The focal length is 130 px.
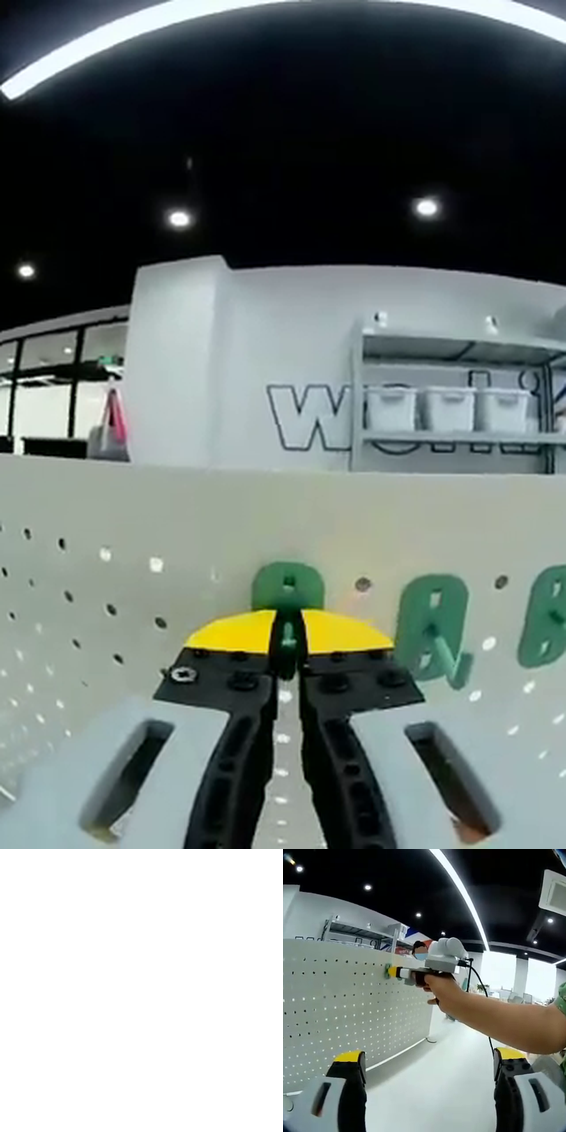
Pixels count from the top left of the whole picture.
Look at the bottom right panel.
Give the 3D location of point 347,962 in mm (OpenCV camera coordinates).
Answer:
(-173, -64, 237)

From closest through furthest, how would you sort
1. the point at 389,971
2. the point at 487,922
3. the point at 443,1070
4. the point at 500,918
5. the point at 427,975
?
the point at 427,975 → the point at 389,971 → the point at 443,1070 → the point at 500,918 → the point at 487,922

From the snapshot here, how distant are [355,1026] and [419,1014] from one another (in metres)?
0.288

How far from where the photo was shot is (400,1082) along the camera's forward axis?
298 millimetres

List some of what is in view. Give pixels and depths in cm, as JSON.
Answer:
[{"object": "white pegboard mounting plate", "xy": [324, 1002], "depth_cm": 20.3}, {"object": "green hook", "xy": [387, 968], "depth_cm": 33.6}, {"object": "table", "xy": [436, 1084], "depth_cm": 30.4}]

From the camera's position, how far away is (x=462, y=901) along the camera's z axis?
7.624 ft

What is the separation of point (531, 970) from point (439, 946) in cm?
630.0

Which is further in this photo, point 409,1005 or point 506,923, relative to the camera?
point 506,923

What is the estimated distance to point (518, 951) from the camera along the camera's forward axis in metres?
4.234

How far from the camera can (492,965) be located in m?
5.128

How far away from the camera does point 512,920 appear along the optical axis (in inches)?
93.94

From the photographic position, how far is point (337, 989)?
22.7 centimetres

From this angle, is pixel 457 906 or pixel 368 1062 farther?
pixel 457 906

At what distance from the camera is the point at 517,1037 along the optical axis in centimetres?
15.0

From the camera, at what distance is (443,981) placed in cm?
24.2

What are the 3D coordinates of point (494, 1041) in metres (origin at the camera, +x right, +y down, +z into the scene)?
(0.411, 0.299, 0.607)

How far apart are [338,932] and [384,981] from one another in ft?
8.455

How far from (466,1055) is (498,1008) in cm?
40.2
